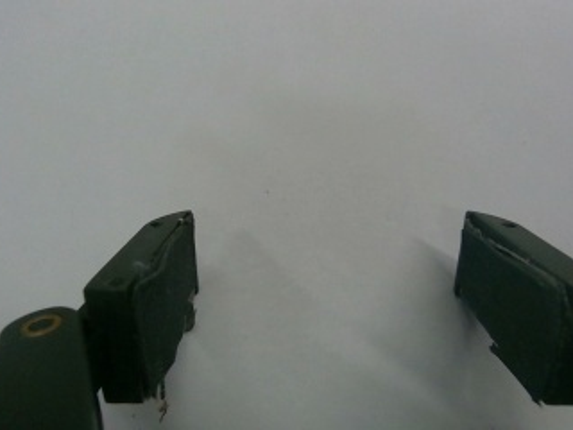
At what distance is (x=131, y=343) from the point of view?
6.3 cm

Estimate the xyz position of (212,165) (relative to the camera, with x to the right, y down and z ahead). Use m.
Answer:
(-0.024, -0.016, 0.127)

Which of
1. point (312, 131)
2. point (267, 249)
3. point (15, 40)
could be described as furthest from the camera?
point (15, 40)

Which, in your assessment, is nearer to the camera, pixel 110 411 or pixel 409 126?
pixel 110 411

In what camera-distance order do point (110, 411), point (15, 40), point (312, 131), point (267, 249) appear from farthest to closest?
point (15, 40) > point (312, 131) > point (267, 249) > point (110, 411)

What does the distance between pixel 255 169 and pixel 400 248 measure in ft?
0.170

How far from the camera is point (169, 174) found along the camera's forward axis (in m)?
0.126

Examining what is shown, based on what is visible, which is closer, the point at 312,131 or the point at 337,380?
the point at 337,380

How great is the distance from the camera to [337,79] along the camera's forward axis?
14.7 cm

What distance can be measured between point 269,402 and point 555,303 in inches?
2.58

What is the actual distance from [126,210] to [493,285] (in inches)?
3.98

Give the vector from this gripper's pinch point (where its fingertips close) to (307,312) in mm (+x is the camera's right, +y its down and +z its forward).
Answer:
(-6, 20, -8)

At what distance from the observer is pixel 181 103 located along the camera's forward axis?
14.1 centimetres

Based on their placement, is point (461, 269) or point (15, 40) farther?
point (15, 40)

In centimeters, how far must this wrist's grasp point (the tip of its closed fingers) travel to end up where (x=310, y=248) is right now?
0.5

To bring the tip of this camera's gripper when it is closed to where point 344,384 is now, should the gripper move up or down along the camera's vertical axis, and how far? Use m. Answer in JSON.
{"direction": "down", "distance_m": 0.036}

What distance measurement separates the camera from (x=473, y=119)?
0.138 m

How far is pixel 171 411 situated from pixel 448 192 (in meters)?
0.100

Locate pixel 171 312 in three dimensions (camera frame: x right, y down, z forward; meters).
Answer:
(-0.022, 0.019, 0.076)

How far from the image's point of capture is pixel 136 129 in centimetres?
13.5

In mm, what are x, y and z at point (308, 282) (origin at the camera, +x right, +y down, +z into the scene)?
(6, 19, 109)

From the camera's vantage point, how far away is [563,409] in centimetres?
8.2

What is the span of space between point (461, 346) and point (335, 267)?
0.038 meters

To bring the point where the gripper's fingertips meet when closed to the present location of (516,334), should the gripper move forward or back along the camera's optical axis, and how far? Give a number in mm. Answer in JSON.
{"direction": "back", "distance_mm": 41}

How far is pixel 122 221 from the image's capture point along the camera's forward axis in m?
0.118

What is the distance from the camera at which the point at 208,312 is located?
105 millimetres

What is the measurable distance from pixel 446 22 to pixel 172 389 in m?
0.173
